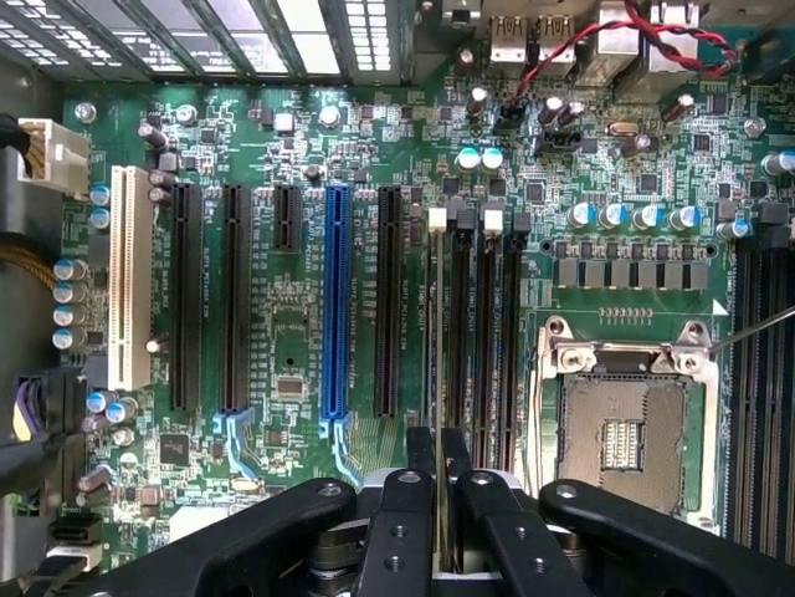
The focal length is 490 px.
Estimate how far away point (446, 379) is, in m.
0.197
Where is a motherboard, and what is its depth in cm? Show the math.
Pixel: (329, 270)
Opposite edges: (79, 325), (734, 289)
Size in the image = √((734 - 79)² + (325 - 289)²) = 656 px
True size ≈ 26.9 cm
Depth = focal length · true size / size in the image = 490 · 26.9 / 656 = 20.1 cm
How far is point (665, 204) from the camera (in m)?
0.197
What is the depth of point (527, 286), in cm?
19.8
